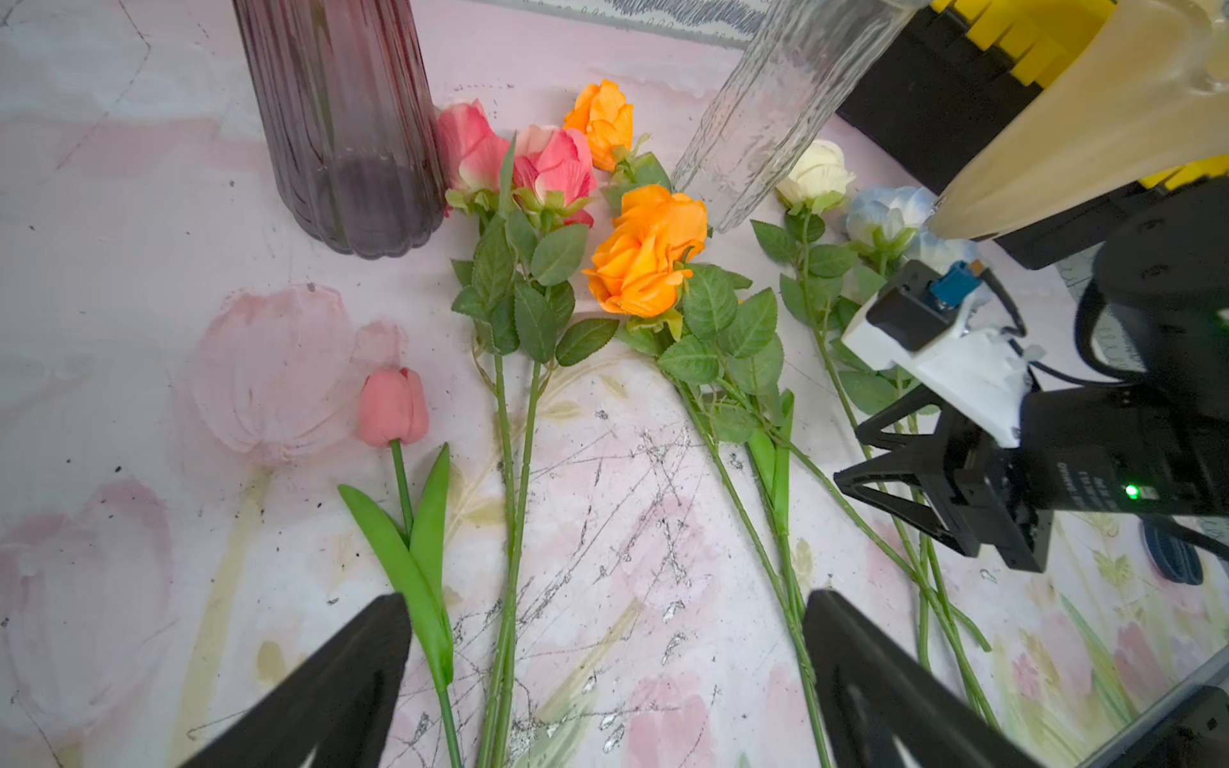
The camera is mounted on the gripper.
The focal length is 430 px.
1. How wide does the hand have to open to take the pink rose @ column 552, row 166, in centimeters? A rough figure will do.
About 6 centimeters.
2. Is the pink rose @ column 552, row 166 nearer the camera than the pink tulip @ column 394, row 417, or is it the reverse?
The pink tulip.
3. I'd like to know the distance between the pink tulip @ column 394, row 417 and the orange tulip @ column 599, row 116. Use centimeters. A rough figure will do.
About 26 centimeters.
